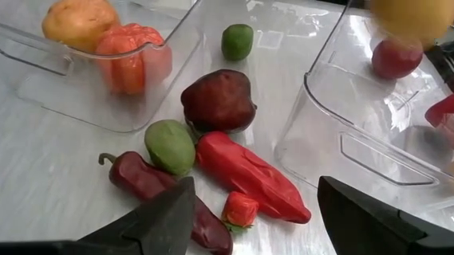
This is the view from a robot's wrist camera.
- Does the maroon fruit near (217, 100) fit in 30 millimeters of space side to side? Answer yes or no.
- No
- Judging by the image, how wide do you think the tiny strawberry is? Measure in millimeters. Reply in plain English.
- That'd be about 28 millimeters.
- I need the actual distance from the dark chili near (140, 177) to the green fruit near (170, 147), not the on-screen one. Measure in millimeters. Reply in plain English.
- It comes to 36 millimeters.
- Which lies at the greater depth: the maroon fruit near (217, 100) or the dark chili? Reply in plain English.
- The maroon fruit sits farther back.
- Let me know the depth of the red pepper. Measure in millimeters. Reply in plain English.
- It's about 240 millimeters away.
